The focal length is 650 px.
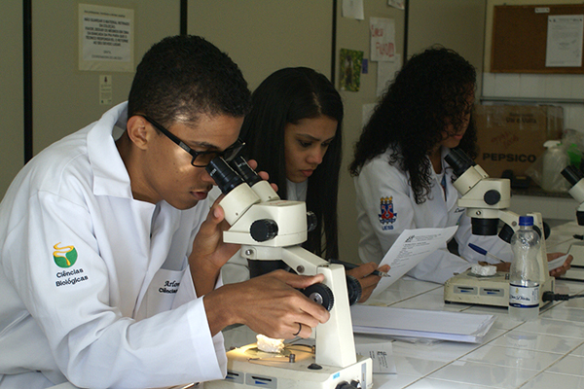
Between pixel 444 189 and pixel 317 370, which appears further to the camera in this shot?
pixel 444 189

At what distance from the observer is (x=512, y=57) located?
5281 millimetres

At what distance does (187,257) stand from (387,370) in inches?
23.1

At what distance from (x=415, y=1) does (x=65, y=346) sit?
14.0ft

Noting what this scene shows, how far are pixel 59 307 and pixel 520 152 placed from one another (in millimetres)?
4456

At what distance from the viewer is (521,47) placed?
5227 mm

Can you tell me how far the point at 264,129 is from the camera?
2035 millimetres

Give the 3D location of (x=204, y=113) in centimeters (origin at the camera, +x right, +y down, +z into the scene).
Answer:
(-17, -16, 126)

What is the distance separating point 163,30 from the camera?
293 cm

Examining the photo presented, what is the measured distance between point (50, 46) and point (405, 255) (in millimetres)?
1631

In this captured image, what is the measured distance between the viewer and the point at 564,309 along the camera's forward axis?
73.6 inches

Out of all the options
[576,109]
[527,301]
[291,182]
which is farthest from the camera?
[576,109]

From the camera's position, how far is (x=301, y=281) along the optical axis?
1.14 m

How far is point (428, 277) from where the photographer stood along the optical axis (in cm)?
226

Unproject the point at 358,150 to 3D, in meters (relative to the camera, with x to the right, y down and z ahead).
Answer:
(0.28, -0.19, 2.74)

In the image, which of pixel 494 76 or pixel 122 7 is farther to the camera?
pixel 494 76

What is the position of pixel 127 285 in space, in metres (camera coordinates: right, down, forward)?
(-0.36, 0.20, 1.41)

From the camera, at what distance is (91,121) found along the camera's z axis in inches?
106

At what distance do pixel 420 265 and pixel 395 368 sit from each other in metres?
0.98

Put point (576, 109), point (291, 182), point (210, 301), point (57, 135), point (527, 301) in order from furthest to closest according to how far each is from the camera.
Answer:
point (576, 109) > point (57, 135) > point (291, 182) > point (527, 301) > point (210, 301)

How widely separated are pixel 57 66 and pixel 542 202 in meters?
3.53

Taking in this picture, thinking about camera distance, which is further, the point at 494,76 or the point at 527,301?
the point at 494,76

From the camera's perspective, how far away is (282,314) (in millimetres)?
1108
